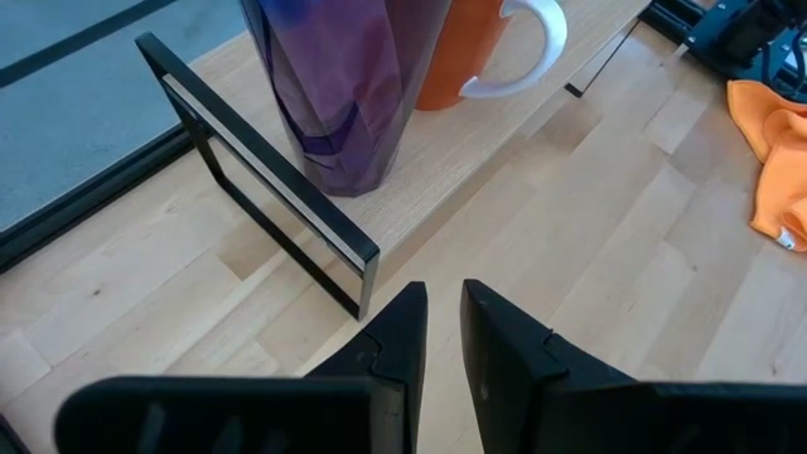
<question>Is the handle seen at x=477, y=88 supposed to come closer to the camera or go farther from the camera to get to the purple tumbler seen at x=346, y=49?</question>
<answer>Closer.</answer>
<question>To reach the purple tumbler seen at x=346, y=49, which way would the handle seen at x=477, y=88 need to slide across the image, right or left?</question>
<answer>Left.</answer>
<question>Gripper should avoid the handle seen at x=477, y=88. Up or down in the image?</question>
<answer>Down.</answer>
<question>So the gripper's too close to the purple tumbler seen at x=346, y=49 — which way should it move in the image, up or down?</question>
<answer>Down.</answer>
